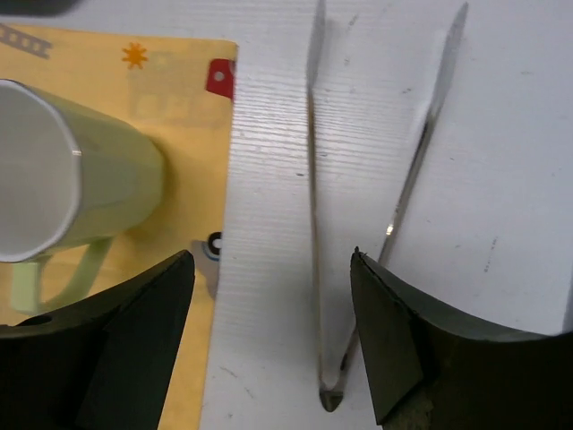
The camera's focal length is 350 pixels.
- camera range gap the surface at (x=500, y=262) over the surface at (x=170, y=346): 5 inches
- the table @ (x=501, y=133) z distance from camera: 9 inches
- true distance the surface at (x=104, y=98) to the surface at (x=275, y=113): 5 inches
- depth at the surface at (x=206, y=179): 10 inches
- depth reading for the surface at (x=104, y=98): 10 inches
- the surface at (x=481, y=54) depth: 9 inches
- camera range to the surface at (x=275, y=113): 10 inches
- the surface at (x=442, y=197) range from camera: 9 inches
